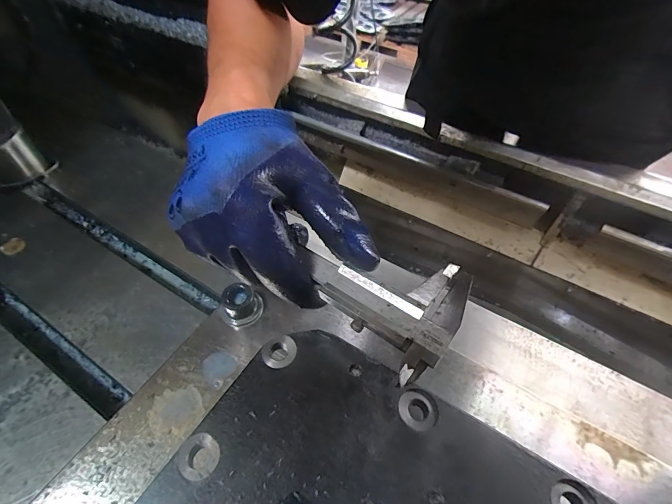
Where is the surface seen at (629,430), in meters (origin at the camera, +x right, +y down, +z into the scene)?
(0.209, 0.128, 0.262)

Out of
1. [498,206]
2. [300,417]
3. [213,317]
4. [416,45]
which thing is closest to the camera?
[300,417]

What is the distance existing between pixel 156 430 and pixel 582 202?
69.6 cm

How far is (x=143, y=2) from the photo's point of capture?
0.75 metres

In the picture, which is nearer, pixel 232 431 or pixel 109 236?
pixel 232 431

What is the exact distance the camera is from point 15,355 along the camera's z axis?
0.27 metres

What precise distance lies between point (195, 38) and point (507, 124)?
0.65 metres

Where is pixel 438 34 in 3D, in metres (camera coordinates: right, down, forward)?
(0.146, -0.312, 0.512)

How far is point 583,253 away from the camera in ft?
2.21

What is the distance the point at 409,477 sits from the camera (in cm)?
17.7

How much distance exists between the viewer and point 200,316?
0.30 m

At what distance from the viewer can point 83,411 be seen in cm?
24.6

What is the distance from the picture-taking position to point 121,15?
785mm

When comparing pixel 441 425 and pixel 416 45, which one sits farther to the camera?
pixel 416 45

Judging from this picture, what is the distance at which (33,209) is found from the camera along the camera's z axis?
1.217 feet

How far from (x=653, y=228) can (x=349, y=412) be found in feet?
2.13

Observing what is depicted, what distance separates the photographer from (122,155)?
1.407 ft

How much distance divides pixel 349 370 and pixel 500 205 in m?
0.55

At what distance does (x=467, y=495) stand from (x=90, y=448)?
0.705 feet

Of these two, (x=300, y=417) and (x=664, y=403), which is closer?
(x=300, y=417)

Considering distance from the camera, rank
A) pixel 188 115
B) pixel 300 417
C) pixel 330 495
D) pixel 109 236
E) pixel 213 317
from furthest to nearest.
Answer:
pixel 188 115 > pixel 109 236 > pixel 213 317 > pixel 300 417 > pixel 330 495

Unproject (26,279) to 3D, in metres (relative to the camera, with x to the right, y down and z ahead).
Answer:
(-0.286, 0.025, 0.313)

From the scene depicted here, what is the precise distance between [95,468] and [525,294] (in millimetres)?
778
